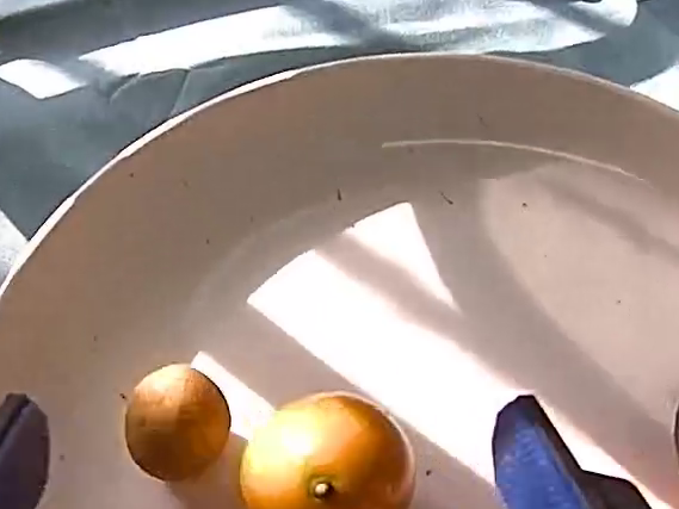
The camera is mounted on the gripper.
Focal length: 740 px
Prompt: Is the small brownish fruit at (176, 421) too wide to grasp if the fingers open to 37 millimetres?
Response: nope

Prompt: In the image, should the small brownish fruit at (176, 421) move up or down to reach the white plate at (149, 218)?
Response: up

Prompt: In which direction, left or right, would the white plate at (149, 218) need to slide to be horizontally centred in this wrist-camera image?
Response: right

